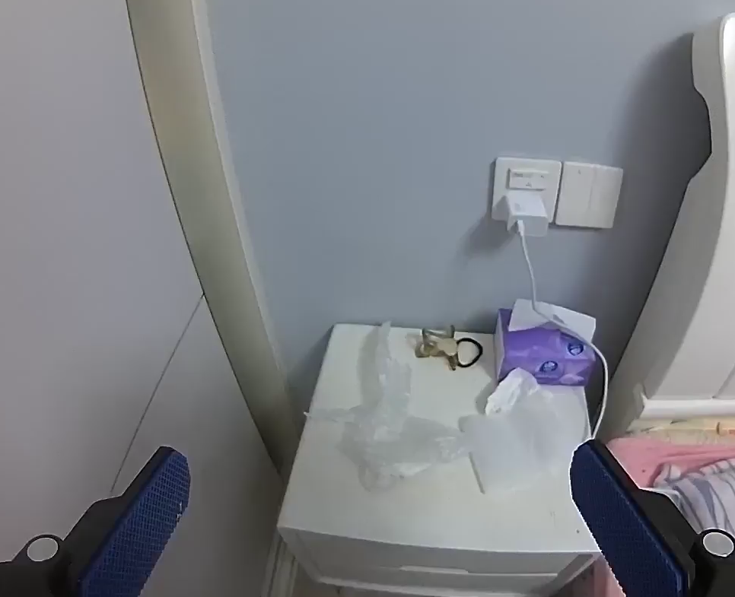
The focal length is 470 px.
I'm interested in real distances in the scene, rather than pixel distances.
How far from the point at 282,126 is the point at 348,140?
8.4 centimetres

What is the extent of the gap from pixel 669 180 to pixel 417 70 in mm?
360

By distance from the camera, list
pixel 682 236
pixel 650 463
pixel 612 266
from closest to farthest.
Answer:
pixel 682 236
pixel 650 463
pixel 612 266

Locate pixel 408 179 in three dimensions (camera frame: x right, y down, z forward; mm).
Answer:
(51, -151, 585)

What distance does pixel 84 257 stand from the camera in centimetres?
37.4

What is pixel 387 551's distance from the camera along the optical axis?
1.662 feet

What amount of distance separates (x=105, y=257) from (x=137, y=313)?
8.0 centimetres

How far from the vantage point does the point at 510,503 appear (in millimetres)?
501

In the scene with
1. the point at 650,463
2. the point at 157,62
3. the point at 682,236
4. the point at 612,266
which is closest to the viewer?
the point at 157,62

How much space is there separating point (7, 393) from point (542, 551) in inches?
21.51

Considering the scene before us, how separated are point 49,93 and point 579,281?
0.692 m

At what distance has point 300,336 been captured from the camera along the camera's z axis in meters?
0.792

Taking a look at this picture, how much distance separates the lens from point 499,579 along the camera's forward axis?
568mm

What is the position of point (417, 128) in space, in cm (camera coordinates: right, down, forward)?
(5.9, -20.4, 53.7)

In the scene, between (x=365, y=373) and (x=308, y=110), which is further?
(x=365, y=373)

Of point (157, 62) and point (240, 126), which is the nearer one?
point (157, 62)

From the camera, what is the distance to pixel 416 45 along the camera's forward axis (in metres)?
0.470

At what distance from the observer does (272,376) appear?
2.660 feet

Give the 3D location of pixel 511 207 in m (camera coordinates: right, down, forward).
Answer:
(0.172, -0.111, 0.540)

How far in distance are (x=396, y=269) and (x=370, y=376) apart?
0.516 ft

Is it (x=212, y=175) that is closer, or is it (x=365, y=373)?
(x=212, y=175)

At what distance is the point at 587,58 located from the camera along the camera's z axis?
17.53 inches

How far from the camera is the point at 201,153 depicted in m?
0.545
